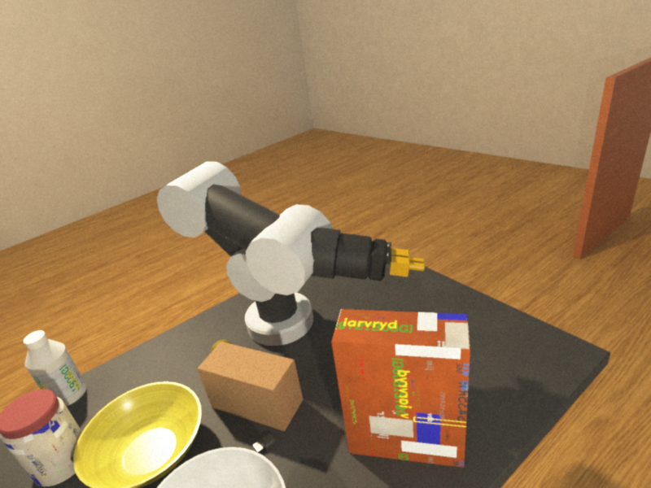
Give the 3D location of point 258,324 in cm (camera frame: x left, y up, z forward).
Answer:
(12.4, -15.0, 80.5)

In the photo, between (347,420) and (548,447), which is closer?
(347,420)

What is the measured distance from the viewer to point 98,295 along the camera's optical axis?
2.61 metres

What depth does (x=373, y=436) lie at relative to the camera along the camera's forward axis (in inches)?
22.32

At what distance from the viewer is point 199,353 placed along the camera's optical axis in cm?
81.0

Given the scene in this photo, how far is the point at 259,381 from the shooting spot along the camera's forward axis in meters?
0.61

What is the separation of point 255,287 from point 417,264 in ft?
0.93

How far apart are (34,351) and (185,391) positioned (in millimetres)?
255

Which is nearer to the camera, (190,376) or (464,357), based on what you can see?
(464,357)

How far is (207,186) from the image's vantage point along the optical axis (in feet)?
2.39

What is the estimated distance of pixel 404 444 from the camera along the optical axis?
0.56m

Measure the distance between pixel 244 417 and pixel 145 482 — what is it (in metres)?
0.16

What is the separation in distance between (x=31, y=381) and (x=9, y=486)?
5.625 ft

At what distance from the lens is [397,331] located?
0.49 metres

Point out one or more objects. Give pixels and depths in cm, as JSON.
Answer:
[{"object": "jar", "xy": [41, 436], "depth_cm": 56.9}, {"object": "plug", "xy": [264, 442], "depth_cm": 61.9}, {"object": "bottle", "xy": [54, 368], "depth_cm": 70.4}, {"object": "box", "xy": [404, 384], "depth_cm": 50.5}]

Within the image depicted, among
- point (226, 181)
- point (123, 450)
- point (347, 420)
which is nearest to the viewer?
point (347, 420)

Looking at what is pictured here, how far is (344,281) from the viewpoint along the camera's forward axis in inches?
37.49

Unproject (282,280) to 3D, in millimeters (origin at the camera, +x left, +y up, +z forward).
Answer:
(62, -53, 634)
